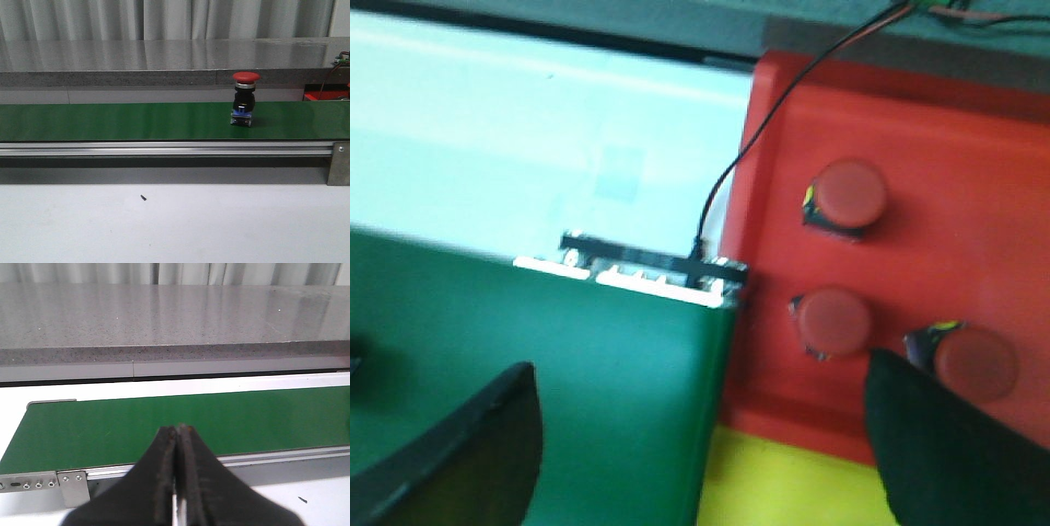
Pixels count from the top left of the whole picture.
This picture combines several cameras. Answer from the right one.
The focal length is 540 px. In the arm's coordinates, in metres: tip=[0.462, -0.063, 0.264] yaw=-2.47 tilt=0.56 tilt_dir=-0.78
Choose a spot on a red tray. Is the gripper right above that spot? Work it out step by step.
Red tray: pixel (963, 132)
Where the gripper would land: (734, 371)
Gap right in the picture ≈ 0.152 m
Gap up in the picture ≈ 0.150 m
Picture right, in the arm's axes = (cos(yaw), sin(yaw)) = (cos(-2.47), sin(-2.47)) = (-0.783, -0.622)
Picture up, in the arm's axes = (-sin(yaw), cos(yaw)) = (0.622, -0.783)
Move = gap right × picture right + gap up × picture up = 0.152 × (-0.783, -0.622) + 0.150 × (0.622, -0.783) = (-0.026, -0.212) m
Target = tip + move = (0.462, -0.063) + (-0.026, -0.212) = (0.436, -0.275) m
Distance to move = √((-0.026)² + (-0.212)²) = 0.214 m
Lined up (within 0.02 m)? 0.214 ≥ 0.02, so no
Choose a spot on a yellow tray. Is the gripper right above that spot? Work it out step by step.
Yellow tray: pixel (788, 486)
Where the gripper would land: (734, 371)
Gap right in the picture ≈ 0.031 m
Gap up in the picture ≈ -0.069 m
Picture right, in the arm's axes = (cos(yaw), sin(yaw)) = (cos(-2.47), sin(-2.47)) = (-0.783, -0.622)
Picture up, in the arm's axes = (-sin(yaw), cos(yaw)) = (0.622, -0.783)
Move = gap right × picture right + gap up × picture up = 0.031 × (-0.783, -0.622) + (-0.069) × (0.622, -0.783) = (-0.067, 0.035) m
Target = tip + move = (0.462, -0.063) + (-0.067, 0.035) = (0.395, -0.028) m
Distance to move = √((-0.067)² + 0.035²) = 0.076 m
Lined up (within 0.02 m)? 0.076 ≥ 0.02, so no
